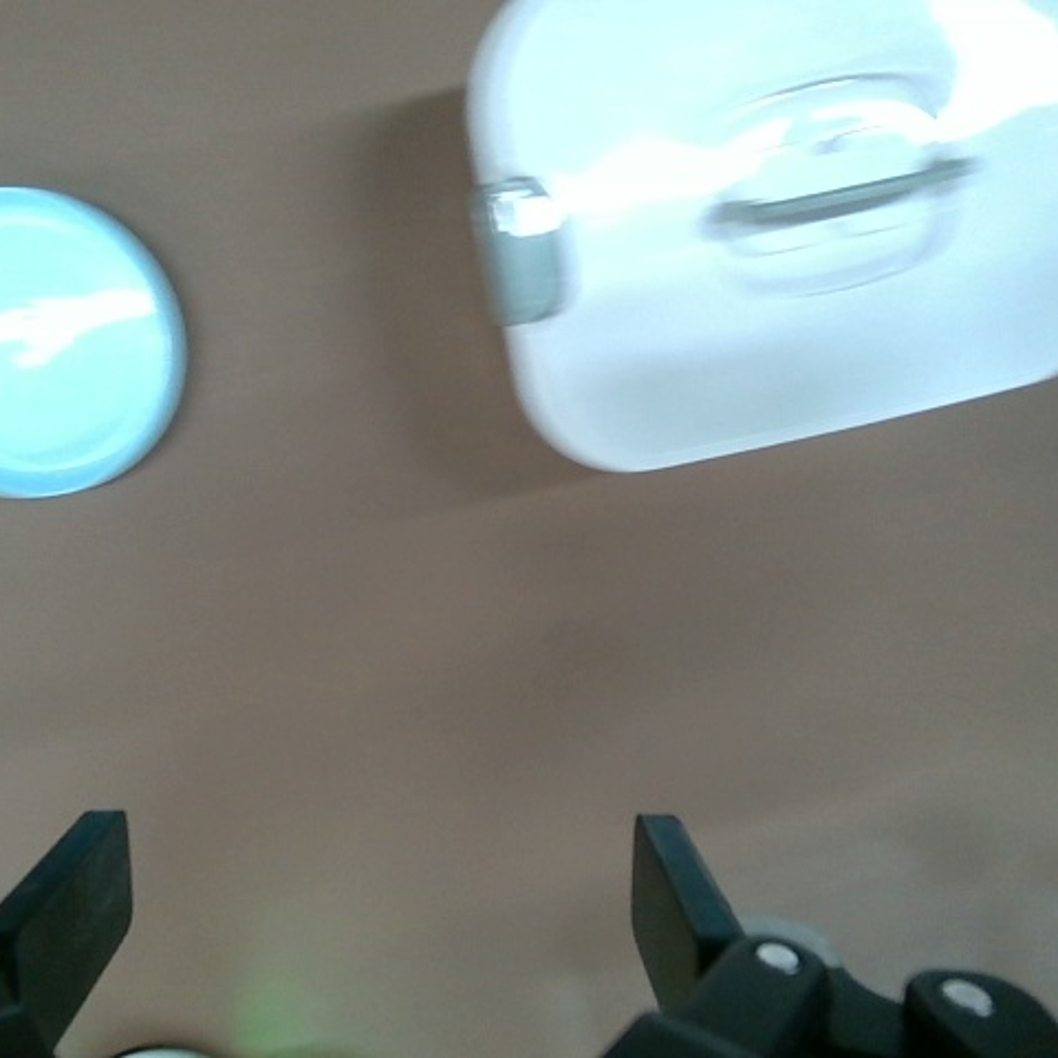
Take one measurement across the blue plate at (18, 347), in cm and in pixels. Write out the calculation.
Real size ≈ 18.5 cm
Edge pixels: (17, 188), (17, 497)
Apparent size = 497 − 188 = 309 px
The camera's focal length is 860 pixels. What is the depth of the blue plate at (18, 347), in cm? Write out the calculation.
Depth = focal length × real size / apparent size = 860 × 18.5 / 309 = 51.5 cm
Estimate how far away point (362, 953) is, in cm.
66.3
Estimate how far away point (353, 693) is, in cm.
61.2
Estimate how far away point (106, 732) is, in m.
0.599
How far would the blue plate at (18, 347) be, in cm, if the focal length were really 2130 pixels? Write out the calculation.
Depth = focal length × real size / apparent size = 2130 × 18.5 / 309 = 127.5 cm
